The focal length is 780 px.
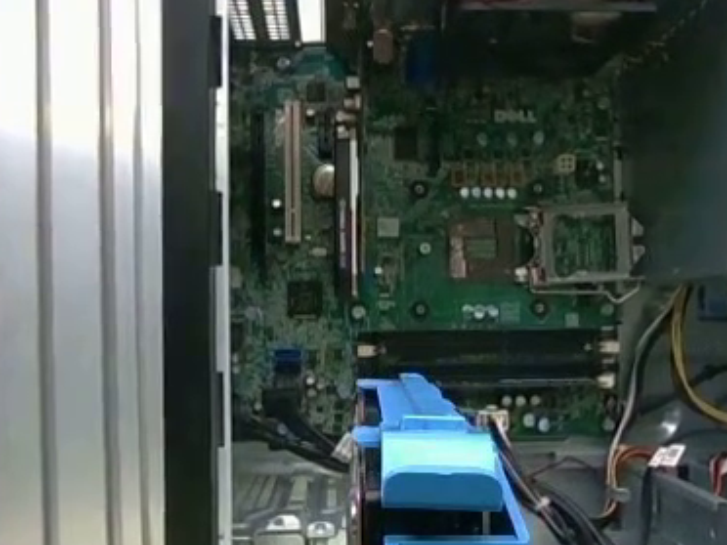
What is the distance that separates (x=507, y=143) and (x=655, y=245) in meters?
0.111

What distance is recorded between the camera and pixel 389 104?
1.606 feet

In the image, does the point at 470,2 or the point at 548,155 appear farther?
the point at 548,155

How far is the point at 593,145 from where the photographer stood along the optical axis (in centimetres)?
49.2

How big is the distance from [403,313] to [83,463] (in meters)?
0.225

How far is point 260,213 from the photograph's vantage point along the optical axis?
477mm

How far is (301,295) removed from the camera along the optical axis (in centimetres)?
47.8

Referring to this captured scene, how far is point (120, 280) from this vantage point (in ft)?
1.626

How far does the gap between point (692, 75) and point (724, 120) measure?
44mm

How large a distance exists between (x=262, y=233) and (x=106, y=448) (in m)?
0.170

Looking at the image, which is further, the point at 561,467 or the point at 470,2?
the point at 561,467

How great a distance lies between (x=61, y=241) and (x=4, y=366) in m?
0.087

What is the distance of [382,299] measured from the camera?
1.577ft

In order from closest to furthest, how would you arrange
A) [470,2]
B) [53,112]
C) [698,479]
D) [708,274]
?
[470,2], [708,274], [698,479], [53,112]

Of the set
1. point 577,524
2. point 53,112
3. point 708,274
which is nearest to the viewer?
point 708,274

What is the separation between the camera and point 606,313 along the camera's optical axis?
0.486m

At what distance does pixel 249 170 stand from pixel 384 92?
0.097 m

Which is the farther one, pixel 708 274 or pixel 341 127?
pixel 341 127

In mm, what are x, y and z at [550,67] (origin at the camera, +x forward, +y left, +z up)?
(429, -103, 113)

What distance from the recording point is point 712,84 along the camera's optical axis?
1.249 feet

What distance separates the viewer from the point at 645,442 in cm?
48.7

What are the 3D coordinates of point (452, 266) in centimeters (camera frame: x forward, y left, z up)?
(48.2, -5.5, 0.3)

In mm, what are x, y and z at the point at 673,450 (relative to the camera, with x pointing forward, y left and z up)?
(410, -166, -95)
